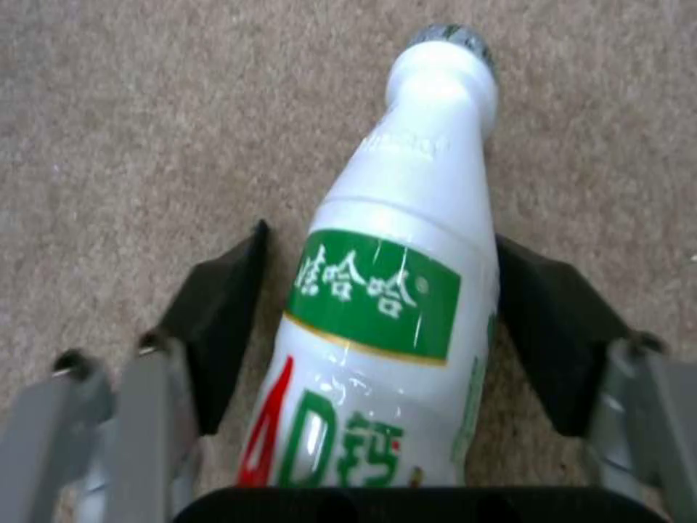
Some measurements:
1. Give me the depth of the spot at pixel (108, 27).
0.147 m.
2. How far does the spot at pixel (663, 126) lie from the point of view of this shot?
0.138 m from the camera.
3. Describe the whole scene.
A white plastic bottle with a green label and white Chinese characters lies between the two dark fingers of a gripper. The bottle has a silvery cap and more red and green printing near its lower end. The background is a plain, speckled beige-brown surface that looks like carpet.
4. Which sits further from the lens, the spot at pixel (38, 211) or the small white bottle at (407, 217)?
The spot at pixel (38, 211) is further away.
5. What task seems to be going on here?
The gripper seems to be picking up or putting down a bottle.
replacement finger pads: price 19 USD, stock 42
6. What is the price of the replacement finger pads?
The replacement finger pads cost 19 USD.
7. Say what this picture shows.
The picture shows a close view of a white bottle with a green label between the fingers of a gripper, over a brownish, carpet-like surface.
